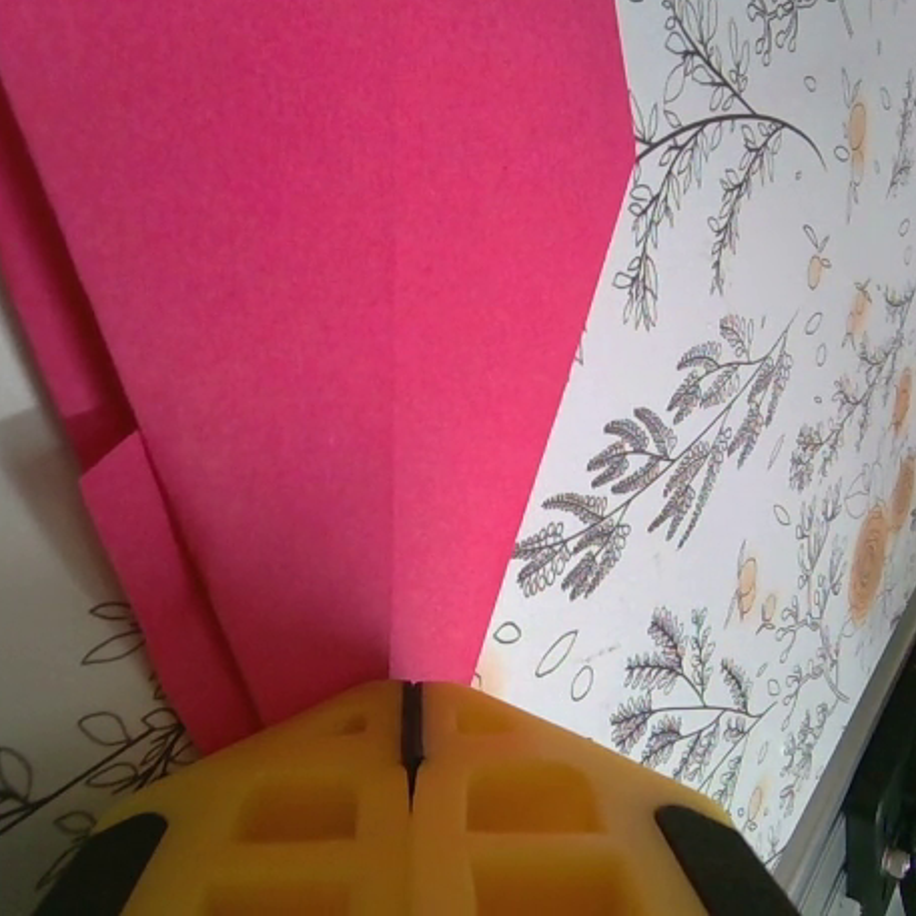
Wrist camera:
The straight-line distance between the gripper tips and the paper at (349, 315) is 49 millimeters.
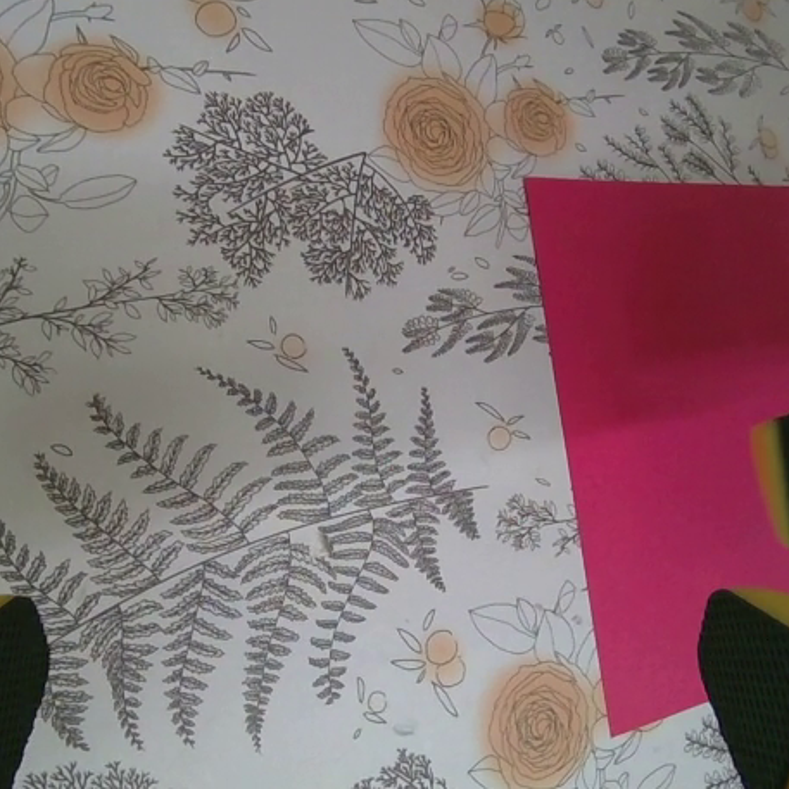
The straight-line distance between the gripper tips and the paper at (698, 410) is 201 millimeters.
